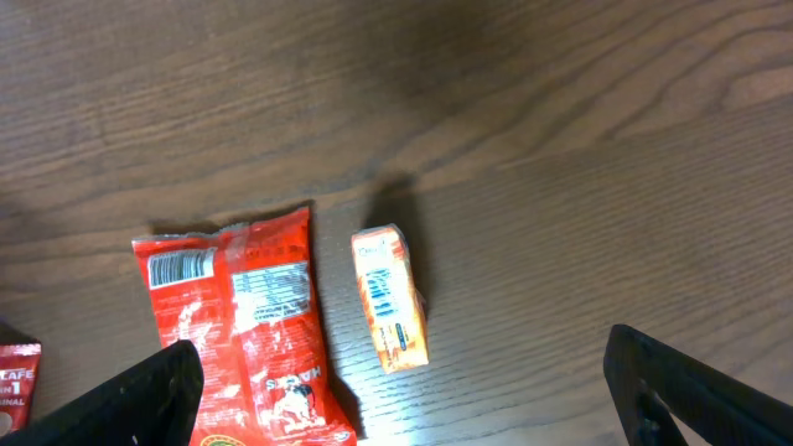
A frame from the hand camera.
> Would at least one of these be false in the camera view: 'the red pouch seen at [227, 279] is left of the gripper', 'the gripper is right of the red pouch'?
no
> For someone facing the lens head-on, which arm, left or right, would have to reach across their body to touch the red pouch?
left
